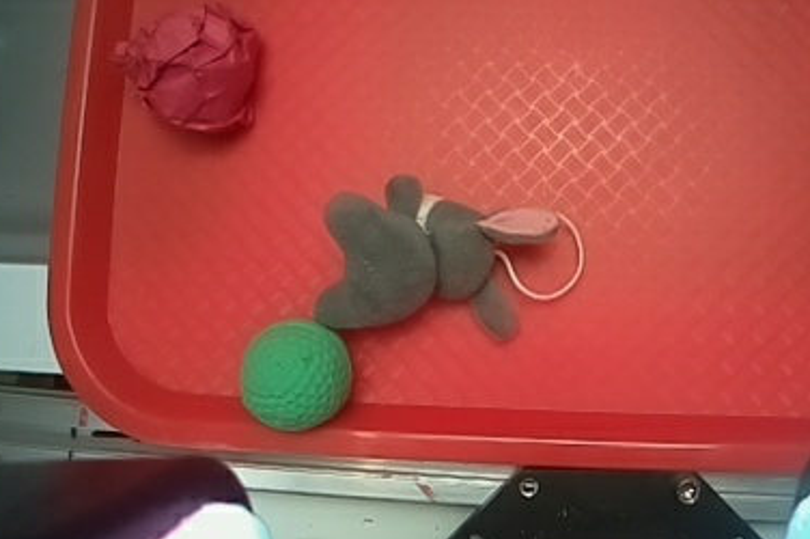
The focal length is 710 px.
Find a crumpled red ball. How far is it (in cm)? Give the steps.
Location: (194, 72)
Endpoints: (142, 98), (261, 46)
Apparent span = √((261 - 142)² + (98 - 46)²) = 130 px
Real span ≈ 5.0 cm
Depth = focal length × real span / apparent span = 710 × 5.0 / 130 = 27.3 cm
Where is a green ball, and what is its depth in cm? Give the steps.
Location: (296, 378)
Endpoints: (242, 376), (352, 376)
Apparent span = 352 - 242 = 110 px
Real span ≈ 4.0 cm
Depth = focal length × real span / apparent span = 710 × 4.0 / 110 = 25.8 cm
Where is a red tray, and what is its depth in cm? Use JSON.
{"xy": [580, 369], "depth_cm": 28.1}
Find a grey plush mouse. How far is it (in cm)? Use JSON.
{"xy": [419, 261], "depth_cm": 27.2}
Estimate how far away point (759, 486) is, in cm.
27.5
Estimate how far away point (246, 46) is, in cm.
27.9
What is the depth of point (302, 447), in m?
0.270
